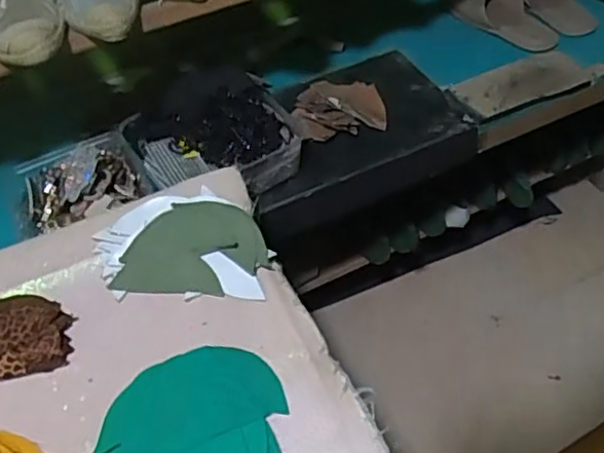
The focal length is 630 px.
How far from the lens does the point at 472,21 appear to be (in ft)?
3.385

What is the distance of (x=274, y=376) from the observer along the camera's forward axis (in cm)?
54.7

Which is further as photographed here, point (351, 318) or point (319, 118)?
point (351, 318)

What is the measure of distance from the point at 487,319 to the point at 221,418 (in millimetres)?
939

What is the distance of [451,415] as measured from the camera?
1.228 metres

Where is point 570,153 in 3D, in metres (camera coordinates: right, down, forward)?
(0.557, -0.152, 1.244)

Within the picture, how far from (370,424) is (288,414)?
0.067 meters

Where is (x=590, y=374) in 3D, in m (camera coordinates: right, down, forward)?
(0.580, 0.293, 1.243)

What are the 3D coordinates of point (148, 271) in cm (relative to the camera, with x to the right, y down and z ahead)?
(-14.2, 4.0, 61.5)

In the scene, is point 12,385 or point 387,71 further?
point 387,71

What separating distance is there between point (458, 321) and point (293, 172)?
2.206ft

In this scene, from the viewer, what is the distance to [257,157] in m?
0.790

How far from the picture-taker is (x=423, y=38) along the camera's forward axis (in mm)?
1034

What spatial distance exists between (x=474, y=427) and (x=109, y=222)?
860mm

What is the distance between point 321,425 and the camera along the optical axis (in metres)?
0.520

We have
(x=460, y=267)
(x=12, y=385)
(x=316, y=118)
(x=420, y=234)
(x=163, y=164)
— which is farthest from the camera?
(x=460, y=267)

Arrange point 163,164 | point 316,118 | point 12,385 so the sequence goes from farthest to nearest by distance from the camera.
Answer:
point 316,118 > point 163,164 > point 12,385

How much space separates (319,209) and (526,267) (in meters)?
0.743

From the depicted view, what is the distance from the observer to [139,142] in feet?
2.655

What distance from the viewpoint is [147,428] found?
1.691 ft

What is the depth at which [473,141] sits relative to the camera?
89.1 centimetres

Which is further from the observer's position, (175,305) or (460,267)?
(460,267)
